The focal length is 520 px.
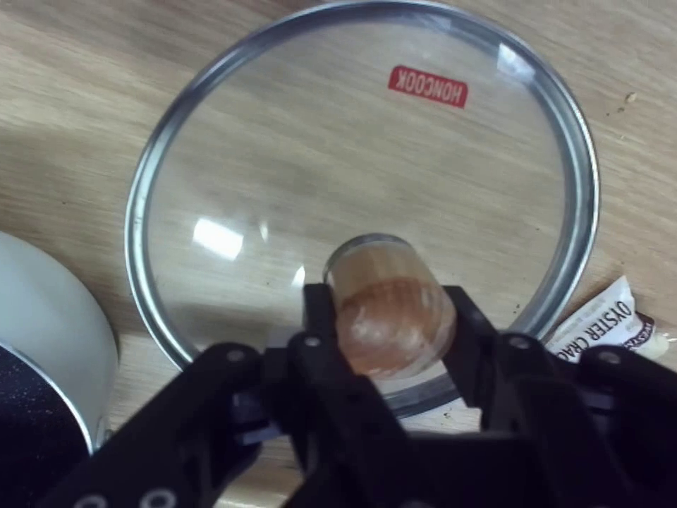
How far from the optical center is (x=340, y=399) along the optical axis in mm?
96

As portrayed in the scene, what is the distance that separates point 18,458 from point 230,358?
26.6 centimetres

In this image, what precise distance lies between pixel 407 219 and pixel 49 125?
0.608ft

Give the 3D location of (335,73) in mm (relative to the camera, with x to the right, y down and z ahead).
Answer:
(-2, -86, 247)

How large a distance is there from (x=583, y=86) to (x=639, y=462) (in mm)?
215

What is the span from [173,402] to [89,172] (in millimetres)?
180

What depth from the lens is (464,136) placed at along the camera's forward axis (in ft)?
0.909

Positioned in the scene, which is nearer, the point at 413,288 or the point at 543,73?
the point at 413,288

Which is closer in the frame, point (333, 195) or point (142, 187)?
point (142, 187)

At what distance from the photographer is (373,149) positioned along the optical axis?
267 mm

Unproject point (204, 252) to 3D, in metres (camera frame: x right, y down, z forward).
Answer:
(-0.071, -0.001, 0.270)

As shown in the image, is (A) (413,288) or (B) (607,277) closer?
(A) (413,288)

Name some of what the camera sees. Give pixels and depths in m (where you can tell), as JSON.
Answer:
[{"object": "glass lid", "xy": [351, 190]}, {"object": "tabletop", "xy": [20, 85], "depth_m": 0.218}]

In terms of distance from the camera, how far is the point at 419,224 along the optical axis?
29.3cm

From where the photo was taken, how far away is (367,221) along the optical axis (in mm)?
285

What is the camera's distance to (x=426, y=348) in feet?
0.503

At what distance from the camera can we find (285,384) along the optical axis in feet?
0.385

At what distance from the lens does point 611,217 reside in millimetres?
321
